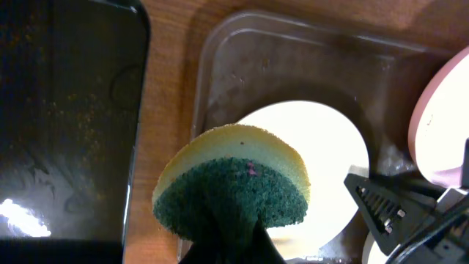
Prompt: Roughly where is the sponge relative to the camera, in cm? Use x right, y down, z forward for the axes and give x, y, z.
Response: (-0.1, 1.6, 7.5)

